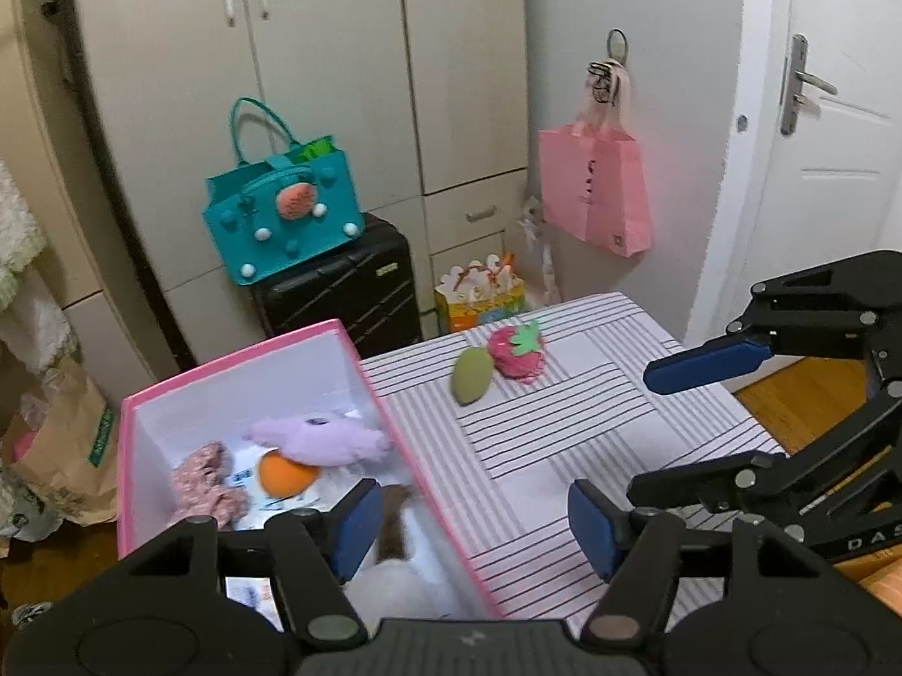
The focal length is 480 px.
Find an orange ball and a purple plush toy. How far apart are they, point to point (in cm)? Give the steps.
Orange ball: pixel (280, 477), depth ≈ 33.8 cm
Purple plush toy: pixel (327, 440), depth ≈ 32.5 cm
Offset in the image plane ≈ 5.4 cm
Depth offset = 33.8 - 32.5 = 1.3 cm
Distance = √(offset in the image plane² + depth offset²) = √(5.4² + 1.3²) = 5.6 cm
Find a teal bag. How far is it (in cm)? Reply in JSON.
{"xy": [280, 210], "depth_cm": 77.9}
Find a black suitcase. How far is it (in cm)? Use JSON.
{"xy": [363, 283], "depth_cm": 96.5}
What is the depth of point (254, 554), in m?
0.084
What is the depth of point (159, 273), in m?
0.884
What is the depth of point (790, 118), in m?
0.675
